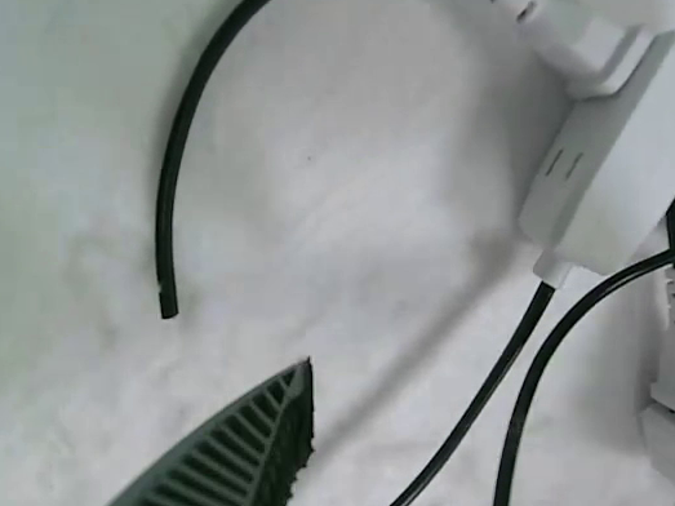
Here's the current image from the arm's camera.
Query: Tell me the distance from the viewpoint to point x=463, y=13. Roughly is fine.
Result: 145 millimeters
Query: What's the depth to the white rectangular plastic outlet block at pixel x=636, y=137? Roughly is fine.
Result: 125 millimeters
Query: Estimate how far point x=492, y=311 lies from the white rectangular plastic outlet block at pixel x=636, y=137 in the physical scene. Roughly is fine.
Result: 60 millimeters
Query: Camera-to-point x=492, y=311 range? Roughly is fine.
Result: 164 millimeters
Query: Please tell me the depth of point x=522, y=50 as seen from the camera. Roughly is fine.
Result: 148 millimeters
